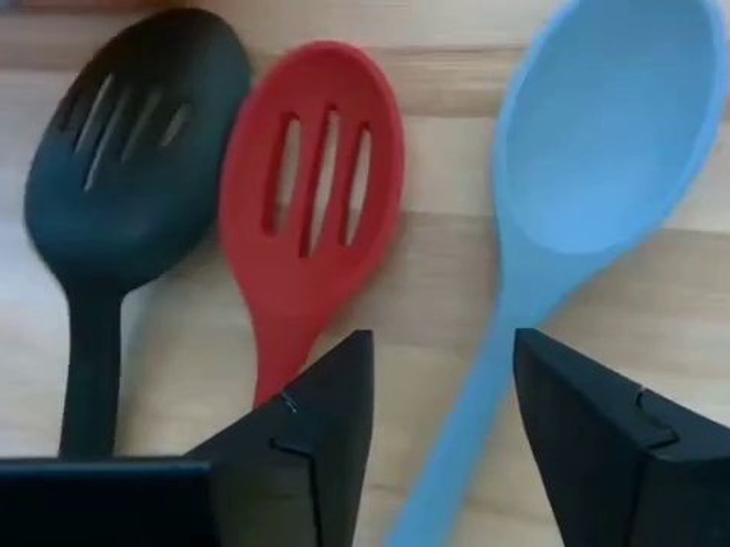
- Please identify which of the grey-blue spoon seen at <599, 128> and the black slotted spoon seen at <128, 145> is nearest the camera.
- the grey-blue spoon
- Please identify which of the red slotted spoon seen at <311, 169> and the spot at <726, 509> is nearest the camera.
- the spot at <726, 509>
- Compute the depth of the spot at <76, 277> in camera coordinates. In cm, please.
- Looks like 16.0 centimeters.
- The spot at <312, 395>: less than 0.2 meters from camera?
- yes
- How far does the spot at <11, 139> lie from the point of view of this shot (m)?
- Its depth is about 0.196 meters.
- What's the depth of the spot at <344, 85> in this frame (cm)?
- About 15.3 centimeters.
